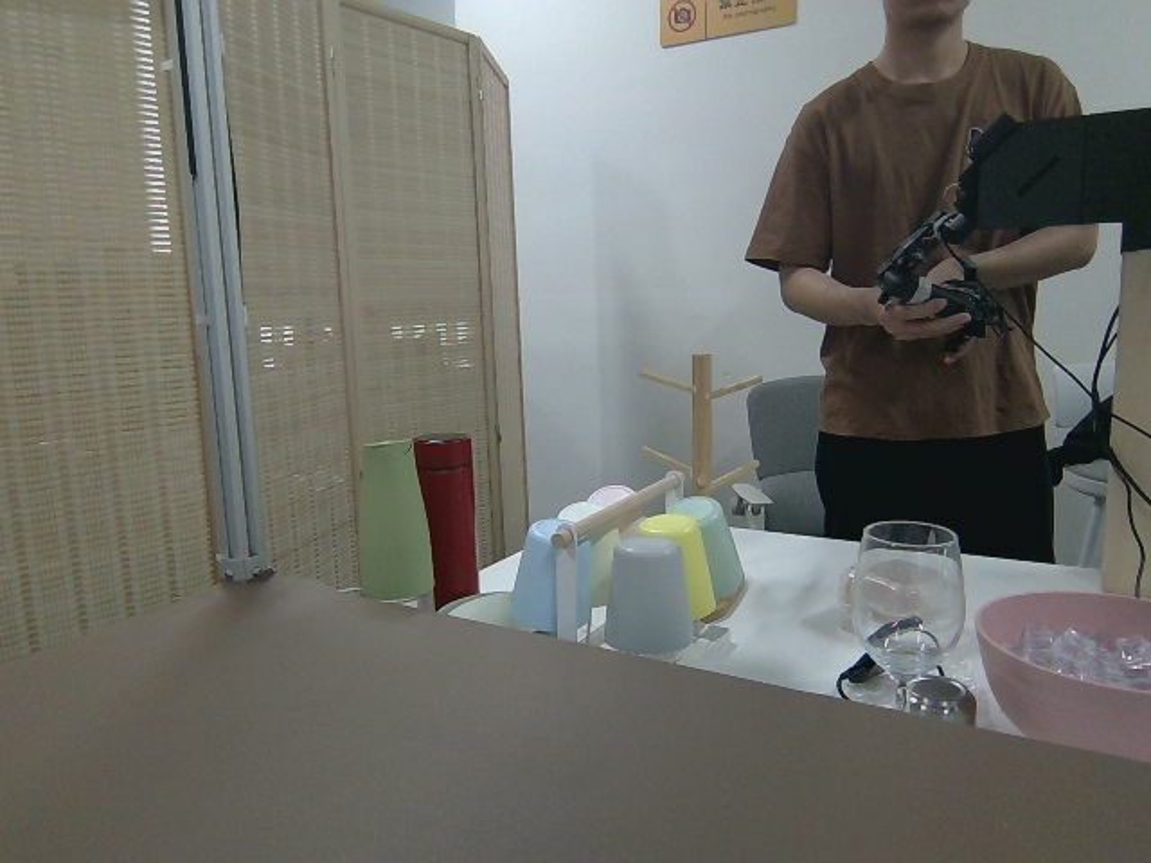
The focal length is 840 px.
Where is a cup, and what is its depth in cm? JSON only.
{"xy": [650, 612], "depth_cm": 67.8}
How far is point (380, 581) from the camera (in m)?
0.804
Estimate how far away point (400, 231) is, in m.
1.744
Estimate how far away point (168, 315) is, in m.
1.229
